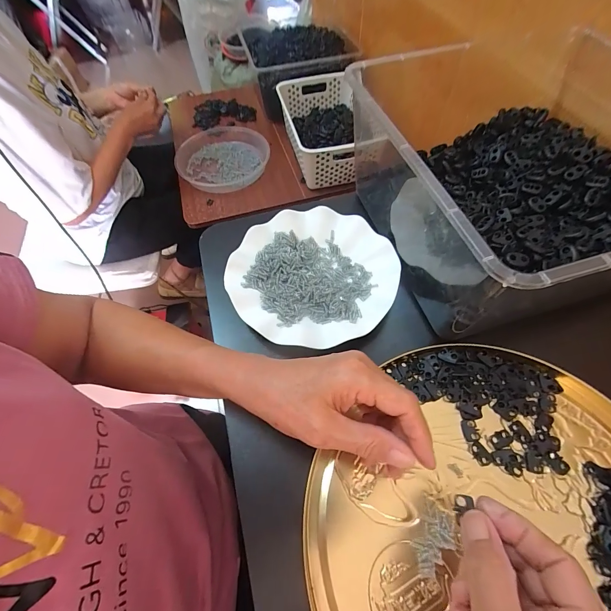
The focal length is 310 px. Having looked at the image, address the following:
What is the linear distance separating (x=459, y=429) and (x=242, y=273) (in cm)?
26.5

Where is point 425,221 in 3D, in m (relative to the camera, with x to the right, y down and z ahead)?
(0.143, -0.100, 0.370)

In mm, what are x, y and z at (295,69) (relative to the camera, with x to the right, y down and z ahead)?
(-27, -647, 845)

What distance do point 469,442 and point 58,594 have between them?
292mm

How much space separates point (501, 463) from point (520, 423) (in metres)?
0.041

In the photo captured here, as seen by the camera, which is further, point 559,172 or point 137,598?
point 559,172

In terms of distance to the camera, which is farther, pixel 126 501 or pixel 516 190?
pixel 516 190

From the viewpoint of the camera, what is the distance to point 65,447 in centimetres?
18.1

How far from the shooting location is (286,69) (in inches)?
32.64

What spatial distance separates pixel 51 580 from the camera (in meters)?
0.158

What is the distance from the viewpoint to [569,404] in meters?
0.282

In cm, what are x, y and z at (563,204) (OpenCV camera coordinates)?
(29.2, -11.4, 34.8)

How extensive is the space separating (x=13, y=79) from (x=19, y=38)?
0.166m

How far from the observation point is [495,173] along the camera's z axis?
38.7cm

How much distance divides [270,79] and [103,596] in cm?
103.3

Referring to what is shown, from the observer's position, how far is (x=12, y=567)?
14.6 cm

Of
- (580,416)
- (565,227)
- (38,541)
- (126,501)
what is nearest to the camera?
(38,541)

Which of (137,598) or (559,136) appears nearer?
(137,598)

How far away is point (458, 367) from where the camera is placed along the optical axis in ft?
0.971

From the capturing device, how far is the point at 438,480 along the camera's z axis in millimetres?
252

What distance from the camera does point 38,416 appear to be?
17.2 centimetres

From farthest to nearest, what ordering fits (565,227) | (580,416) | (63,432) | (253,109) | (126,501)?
(253,109), (565,227), (580,416), (126,501), (63,432)

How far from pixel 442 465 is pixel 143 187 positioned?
3.298 ft
